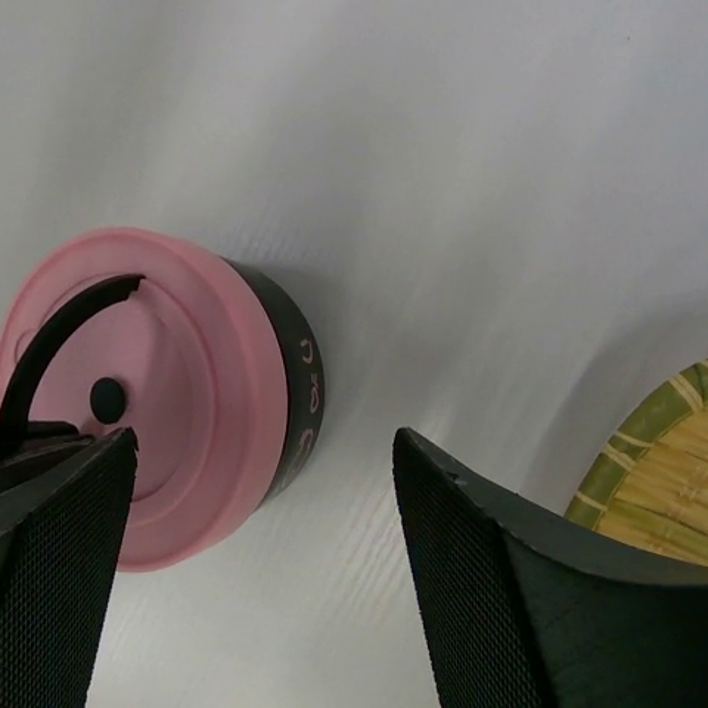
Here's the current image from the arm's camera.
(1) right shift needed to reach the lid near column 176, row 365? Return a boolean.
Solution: false
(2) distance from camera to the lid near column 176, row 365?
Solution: 0.191 m
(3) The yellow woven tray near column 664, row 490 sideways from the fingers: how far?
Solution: right 0.127 m
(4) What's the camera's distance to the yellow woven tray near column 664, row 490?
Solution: 0.181 m
